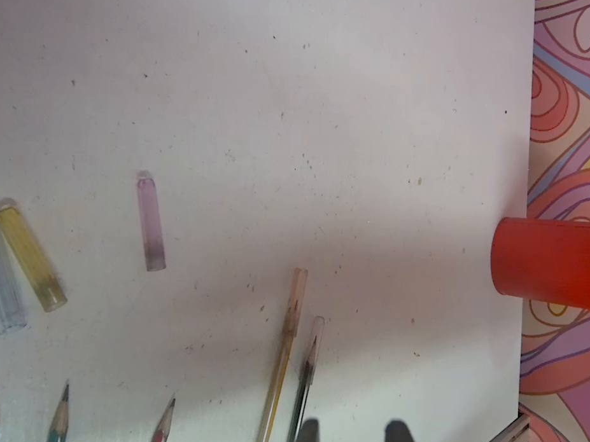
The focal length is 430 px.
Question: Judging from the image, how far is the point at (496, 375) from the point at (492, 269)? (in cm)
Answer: Approx. 14.5 centimetres.

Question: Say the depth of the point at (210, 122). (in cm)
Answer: Approx. 27.2 centimetres.

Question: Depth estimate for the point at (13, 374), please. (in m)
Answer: Approx. 0.216 metres.

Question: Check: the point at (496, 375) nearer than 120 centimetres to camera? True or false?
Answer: True.

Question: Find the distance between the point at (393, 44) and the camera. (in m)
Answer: Approx. 0.390 metres.

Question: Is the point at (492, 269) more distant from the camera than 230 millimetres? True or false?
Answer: True.

